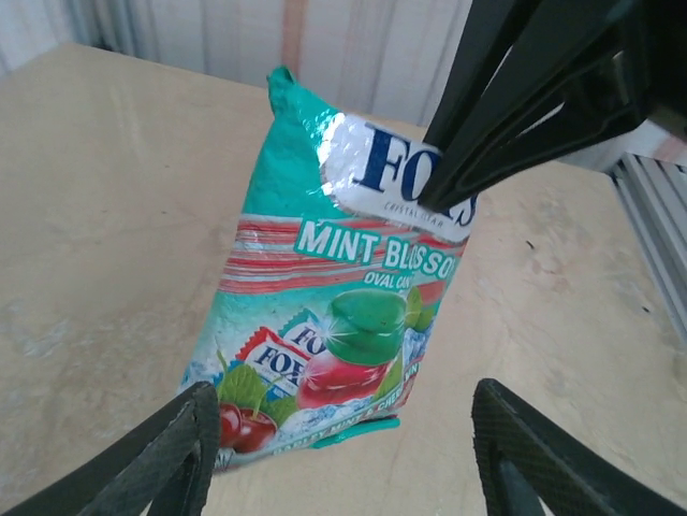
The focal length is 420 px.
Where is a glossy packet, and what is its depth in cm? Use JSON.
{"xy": [339, 269], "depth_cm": 13.9}
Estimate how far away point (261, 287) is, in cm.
12.8
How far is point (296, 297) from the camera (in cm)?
13.5
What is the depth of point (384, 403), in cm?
18.6
